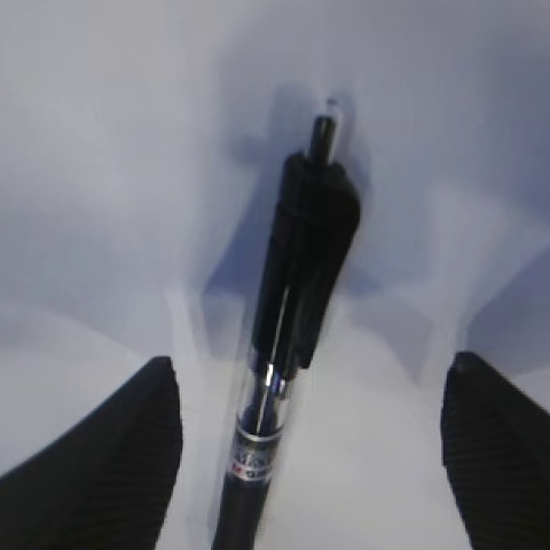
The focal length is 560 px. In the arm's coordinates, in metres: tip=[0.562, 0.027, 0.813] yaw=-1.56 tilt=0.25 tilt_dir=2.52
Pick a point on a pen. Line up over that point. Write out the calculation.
Pen: pixel (293, 311)
Where the gripper would land: (308, 362)
Offset right in the image ≈ -0.003 m
Offset up in the image ≈ 0.015 m
Image right, in the arm's axes = (cos(yaw), sin(yaw)) = (cos(-1.56), sin(-1.56)) = (0.011, -1.000)
Image up, in the arm's axes = (-sin(yaw), cos(yaw)) = (1.000, 0.011)
Move = offset right · image right + offset up · image up = -0.003 · (0.011, -1.000) + 0.015 · (1.000, 0.011) = (0.015, 0.003) m
Goal = tip + move = (0.562, 0.027) + (0.015, 0.003) = (0.577, 0.030) m
Length of the move = √(0.015² + 0.003²) = 0.015 m
Lined up to begin with (within 0.02 m)? 0.015 < 0.02, so yes
